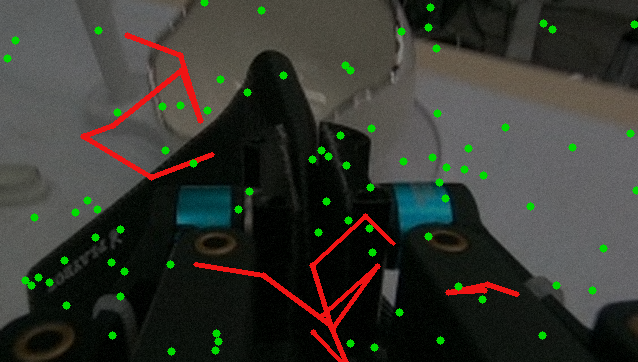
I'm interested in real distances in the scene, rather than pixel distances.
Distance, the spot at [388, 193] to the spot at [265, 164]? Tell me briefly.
About 2.5 cm.
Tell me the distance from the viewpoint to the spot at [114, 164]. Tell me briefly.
Close to 31.5 cm.
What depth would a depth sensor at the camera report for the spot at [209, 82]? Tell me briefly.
Depth: 26.4 cm.
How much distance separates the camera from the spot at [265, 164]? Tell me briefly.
Looks like 9.9 cm.
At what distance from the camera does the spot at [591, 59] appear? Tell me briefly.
Around 153.1 cm.
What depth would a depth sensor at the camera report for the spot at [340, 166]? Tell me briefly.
Roughly 10.0 cm from the viewpoint.
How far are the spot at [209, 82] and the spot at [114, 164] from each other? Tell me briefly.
Around 10.2 cm, point to point.
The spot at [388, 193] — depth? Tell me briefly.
Depth: 9.3 cm.
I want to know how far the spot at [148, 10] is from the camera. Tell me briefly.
47.9 cm, roughly.
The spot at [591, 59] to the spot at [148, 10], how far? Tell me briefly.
143.2 cm
